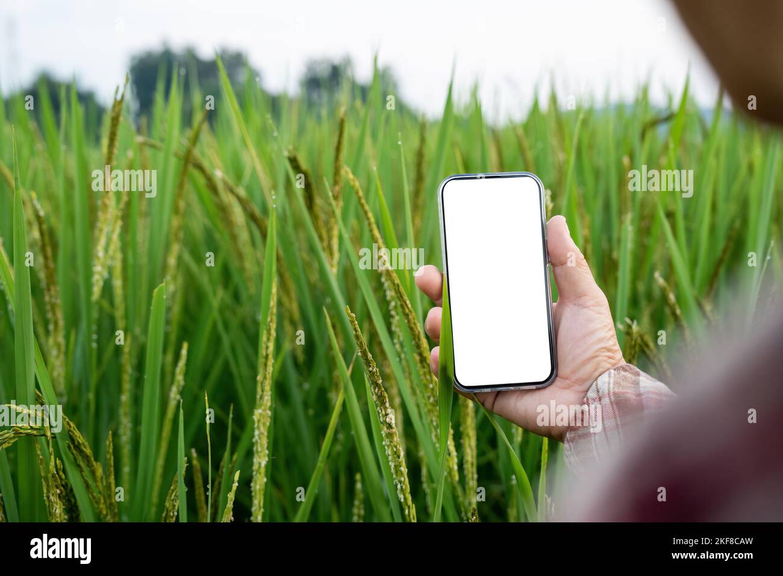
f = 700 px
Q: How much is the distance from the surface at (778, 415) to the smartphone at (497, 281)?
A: about 225 millimeters
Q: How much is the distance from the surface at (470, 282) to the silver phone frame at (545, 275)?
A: about 55 millimeters
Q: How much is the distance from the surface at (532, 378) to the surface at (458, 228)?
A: about 120 millimeters
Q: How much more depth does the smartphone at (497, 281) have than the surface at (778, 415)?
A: about 197 millimeters
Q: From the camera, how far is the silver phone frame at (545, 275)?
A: about 500 millimeters
